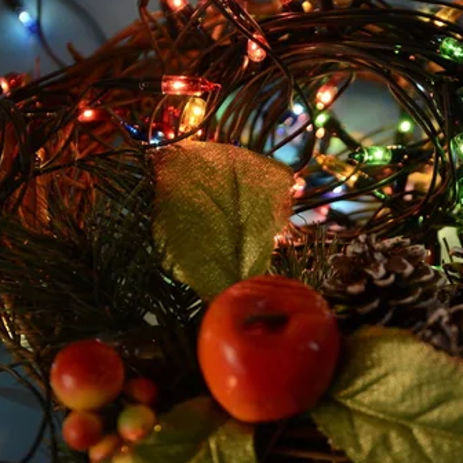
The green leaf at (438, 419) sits 35 centimetres from the camera.
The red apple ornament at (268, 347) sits 34 centimetres from the camera.
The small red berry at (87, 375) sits 35 centimetres from the camera.
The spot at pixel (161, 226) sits 39 centimetres from the camera.
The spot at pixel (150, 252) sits 40 centimetres from the camera.
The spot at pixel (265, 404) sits 35 centimetres from the camera.
